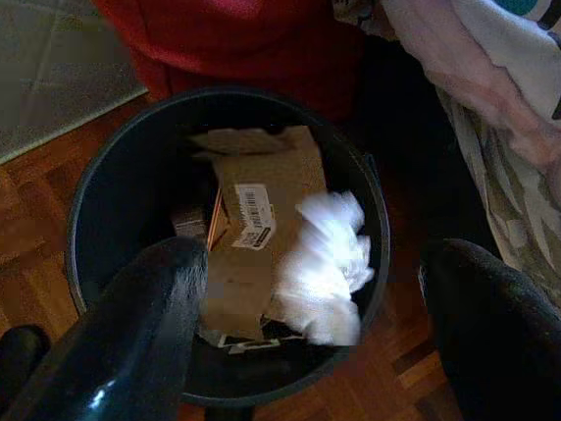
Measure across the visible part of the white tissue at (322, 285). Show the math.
Actual span ≈ 15.4 cm
Edge pixels: (309, 341), (344, 193)
Apparent span = √((344 - 309)² + (341 - 193)²) = 152 px
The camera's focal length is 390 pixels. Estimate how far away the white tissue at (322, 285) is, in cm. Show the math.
Depth = focal length · actual span / apparent span = 390 · 15.4 / 152 = 39.5 cm
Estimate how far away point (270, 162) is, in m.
0.457
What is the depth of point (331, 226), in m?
0.403
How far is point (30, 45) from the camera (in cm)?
47.7
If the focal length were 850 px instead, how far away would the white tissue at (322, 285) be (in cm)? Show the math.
Depth = focal length · actual span / apparent span = 850 · 15.4 / 152 = 86.1 cm
